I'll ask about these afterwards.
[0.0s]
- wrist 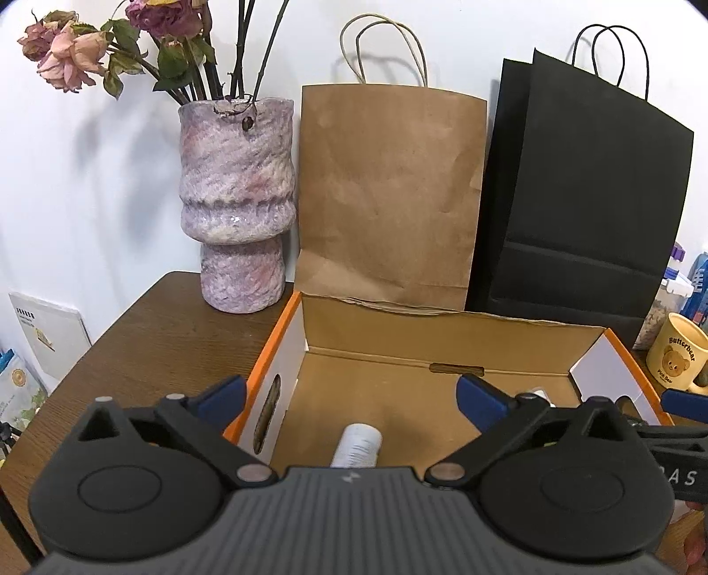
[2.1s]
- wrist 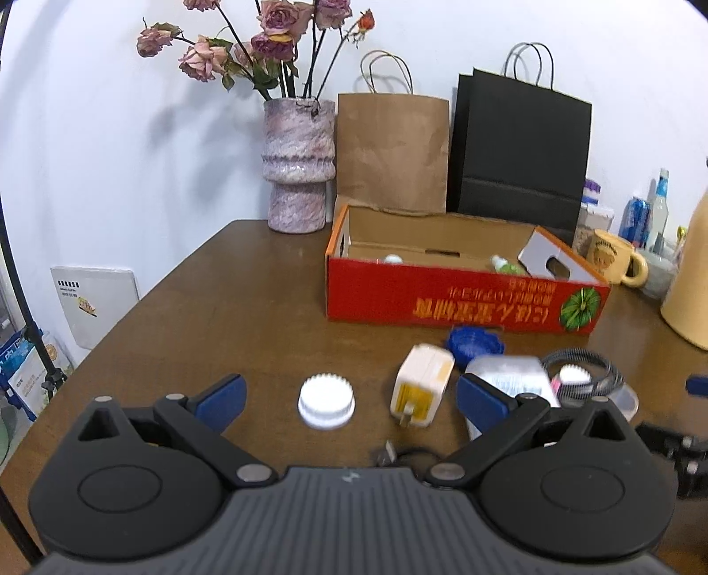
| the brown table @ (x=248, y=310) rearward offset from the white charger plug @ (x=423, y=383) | 0.14 m |
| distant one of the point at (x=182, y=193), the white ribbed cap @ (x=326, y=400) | the point at (x=182, y=193) |
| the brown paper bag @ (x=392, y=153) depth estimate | 0.55 m |
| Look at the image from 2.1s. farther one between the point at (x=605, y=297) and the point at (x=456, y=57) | the point at (x=456, y=57) |
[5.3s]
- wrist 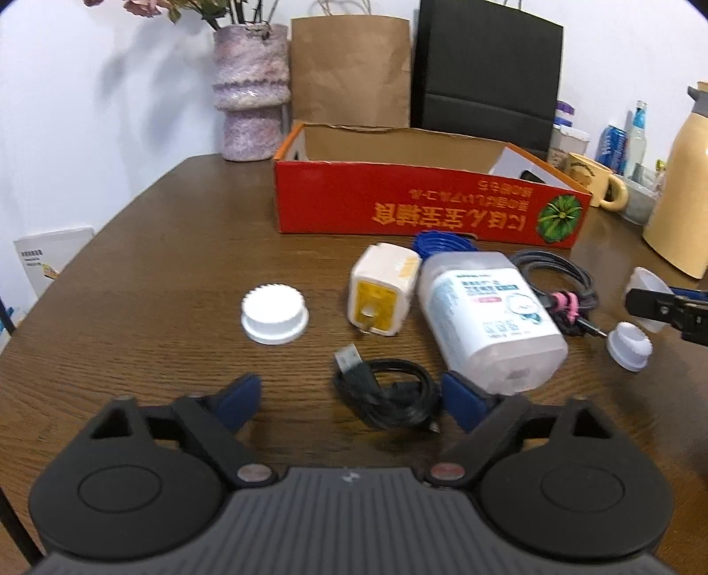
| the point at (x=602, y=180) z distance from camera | 0.44 m |
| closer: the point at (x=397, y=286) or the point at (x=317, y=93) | the point at (x=397, y=286) |
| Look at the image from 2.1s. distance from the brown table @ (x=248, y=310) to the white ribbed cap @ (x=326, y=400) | 0.17 m |
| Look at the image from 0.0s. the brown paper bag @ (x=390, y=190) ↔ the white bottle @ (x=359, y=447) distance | 0.25 m |
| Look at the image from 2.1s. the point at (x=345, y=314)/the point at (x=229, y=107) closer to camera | the point at (x=345, y=314) |
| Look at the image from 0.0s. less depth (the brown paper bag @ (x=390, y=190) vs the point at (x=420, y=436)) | the point at (x=420, y=436) |
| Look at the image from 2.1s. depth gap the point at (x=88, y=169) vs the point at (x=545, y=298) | 0.32 m |
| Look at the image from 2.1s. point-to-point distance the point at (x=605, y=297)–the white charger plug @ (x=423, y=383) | 0.27 m |
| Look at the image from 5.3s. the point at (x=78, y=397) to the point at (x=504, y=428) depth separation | 0.07 m |
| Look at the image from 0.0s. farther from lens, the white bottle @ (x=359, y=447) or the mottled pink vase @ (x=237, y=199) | the mottled pink vase |
